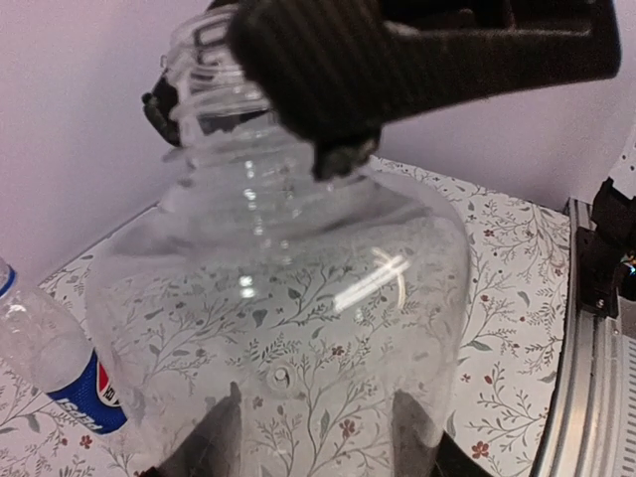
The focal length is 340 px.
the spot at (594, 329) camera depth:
321 mm.
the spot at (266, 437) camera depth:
194 mm.
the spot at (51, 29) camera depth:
353 mm.
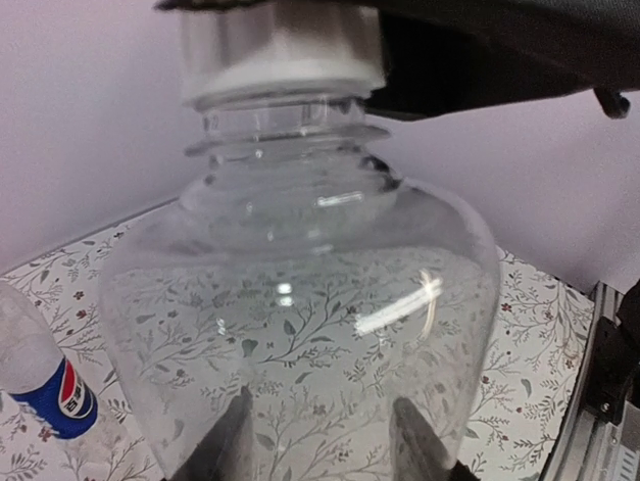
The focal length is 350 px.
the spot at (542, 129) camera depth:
495 mm.
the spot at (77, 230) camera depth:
518 mm.
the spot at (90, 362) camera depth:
332 mm.
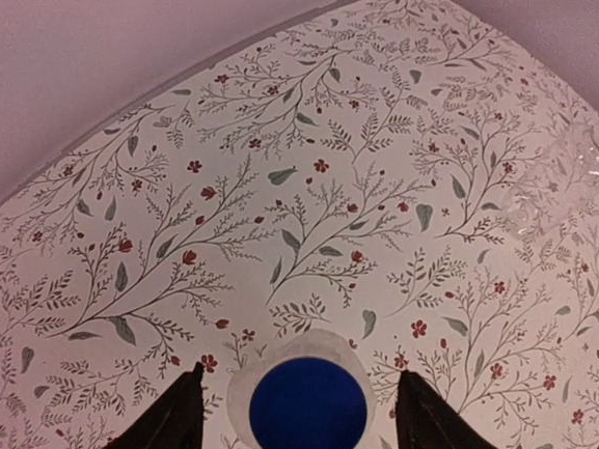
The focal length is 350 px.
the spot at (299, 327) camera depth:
316 mm.
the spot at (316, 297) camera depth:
327 mm.
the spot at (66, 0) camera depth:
268 mm.
